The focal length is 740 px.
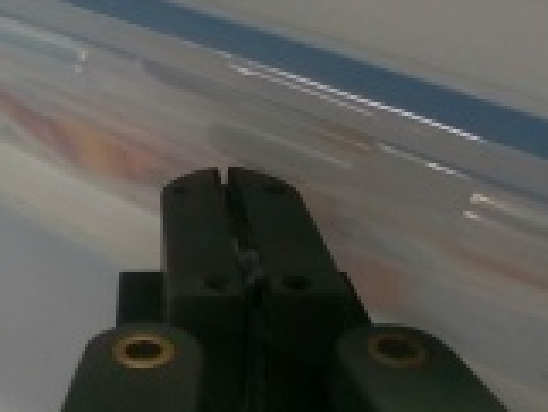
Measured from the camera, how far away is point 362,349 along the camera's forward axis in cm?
7.4

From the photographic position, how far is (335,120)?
0.294 feet

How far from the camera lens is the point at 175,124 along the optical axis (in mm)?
117

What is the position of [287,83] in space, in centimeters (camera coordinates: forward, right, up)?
(8.8, 0.1, 1.4)

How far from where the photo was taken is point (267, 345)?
0.079 meters

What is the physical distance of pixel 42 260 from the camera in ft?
0.561

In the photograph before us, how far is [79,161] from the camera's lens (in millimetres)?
171

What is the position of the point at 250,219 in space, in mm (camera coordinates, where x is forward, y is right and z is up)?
(93, -3, -2)

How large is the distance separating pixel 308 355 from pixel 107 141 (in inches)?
3.45

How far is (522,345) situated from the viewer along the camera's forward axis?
11.9 cm

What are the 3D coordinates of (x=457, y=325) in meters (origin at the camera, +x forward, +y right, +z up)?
(0.125, 0.029, -0.019)

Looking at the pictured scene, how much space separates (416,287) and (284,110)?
4.2cm

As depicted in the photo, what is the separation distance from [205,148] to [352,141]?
3.4 centimetres

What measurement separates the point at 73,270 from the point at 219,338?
0.325 ft

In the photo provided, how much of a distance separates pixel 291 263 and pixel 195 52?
29 millimetres

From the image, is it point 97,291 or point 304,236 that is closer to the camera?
point 304,236

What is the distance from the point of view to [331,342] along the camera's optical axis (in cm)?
7.9

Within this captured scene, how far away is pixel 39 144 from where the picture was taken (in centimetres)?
17.5
